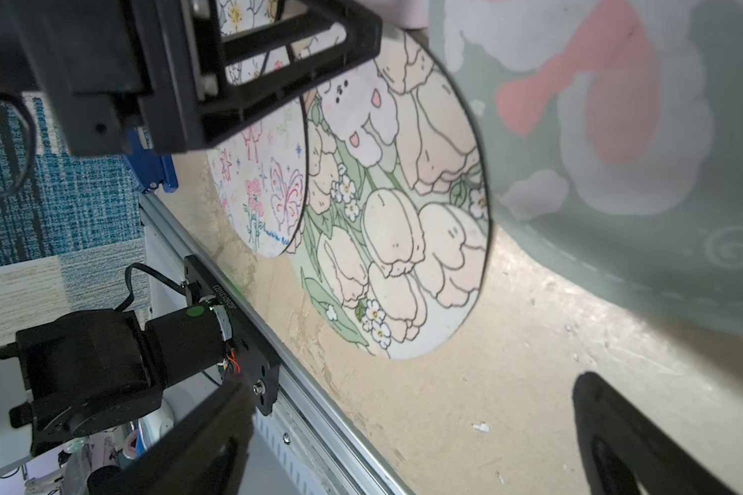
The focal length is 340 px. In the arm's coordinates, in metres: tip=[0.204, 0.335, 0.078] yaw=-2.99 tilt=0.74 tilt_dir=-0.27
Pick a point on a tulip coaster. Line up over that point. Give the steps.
Tulip coaster: at (397, 199)
Where the gripper would land: (513, 309)
Gap right in the image ≈ -0.067 m
Gap up in the image ≈ 0.038 m
Image right, in the arm's axes = (cos(yaw), sin(yaw)) = (cos(-2.99), sin(-2.99)) = (-0.989, -0.151)
Image up, in the arm's axes = (-sin(yaw), cos(yaw)) = (0.151, -0.989)
Move = gap right × image right + gap up × image up = -0.067 × (-0.989, -0.151) + 0.038 × (0.151, -0.989) = (0.072, -0.027) m
New position = tip + move = (0.204, 0.335) + (0.072, -0.027) = (0.276, 0.308) m
Distance to move = √(0.072² + (-0.027)²) = 0.077 m
Lined up to begin with (within 0.02 m)? 0.077 ≥ 0.02, so no
